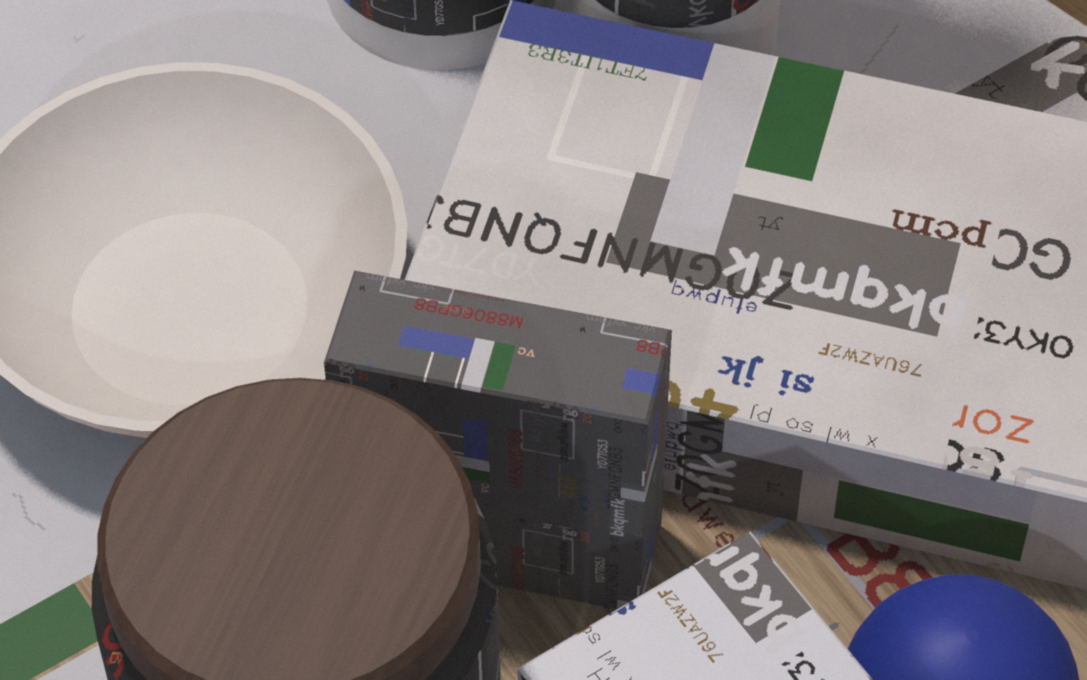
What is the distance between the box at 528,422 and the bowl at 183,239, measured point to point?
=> 6.4 inches
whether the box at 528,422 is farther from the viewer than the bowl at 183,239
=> No
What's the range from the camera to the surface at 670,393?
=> 29.5 inches
